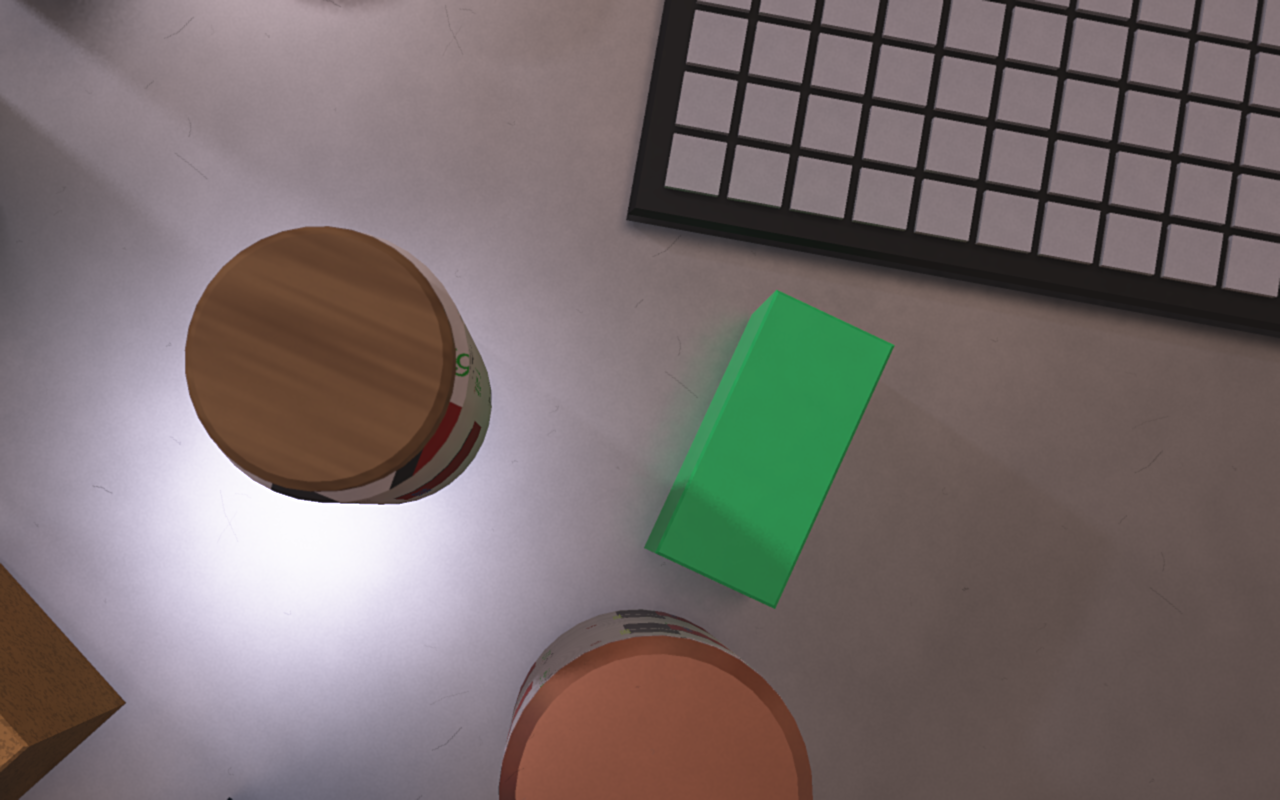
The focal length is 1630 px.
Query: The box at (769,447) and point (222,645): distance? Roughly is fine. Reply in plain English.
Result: The distance is about 7 inches.
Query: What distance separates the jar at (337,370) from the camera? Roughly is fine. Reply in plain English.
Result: I'd say 14 inches.
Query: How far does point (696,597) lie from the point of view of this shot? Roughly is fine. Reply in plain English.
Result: Its depth is about 19 inches.
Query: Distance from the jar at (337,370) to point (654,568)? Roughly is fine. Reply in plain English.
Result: Looks like 7 inches.
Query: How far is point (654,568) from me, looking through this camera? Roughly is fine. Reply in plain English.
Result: Its depth is about 19 inches.
